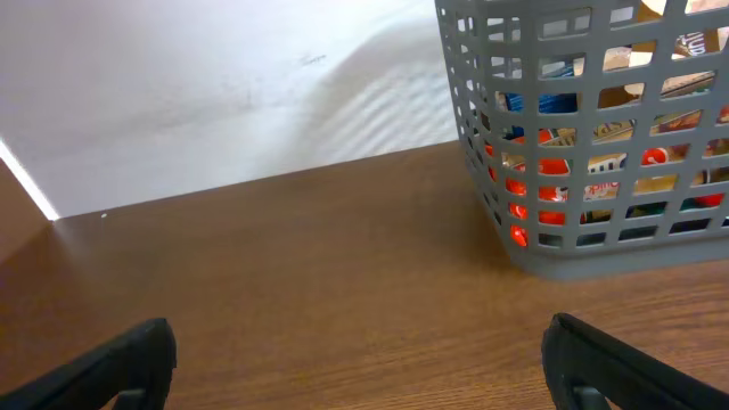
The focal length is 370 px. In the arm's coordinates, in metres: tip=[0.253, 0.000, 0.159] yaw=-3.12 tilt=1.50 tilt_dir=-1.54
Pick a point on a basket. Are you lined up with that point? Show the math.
Basket: at (588, 79)
Where the gripper would land if it went straight down: below the image
Error right in the image ≈ 0.132 m
Error up in the image ≈ 0.151 m
Image right, in the arm's axes = (cos(yaw), sin(yaw)) = (cos(-3.12), sin(-3.12)) = (-1.000, -0.022)
Image up, in the arm's axes = (-sin(yaw), cos(yaw)) = (0.022, -1.000)
Move = error right × image right + error up × image up = 0.132 × (-1.000, -0.022) + 0.151 × (0.022, -1.000) = (-0.129, -0.154) m
New position = tip + move = (0.253, 0.000) + (-0.129, -0.154) = (0.124, -0.154) m
Length of the move = √((-0.129)² + (-0.154)²) = 0.201 m
Lined up (within 0.02 m)? 0.201 ≥ 0.02, so no
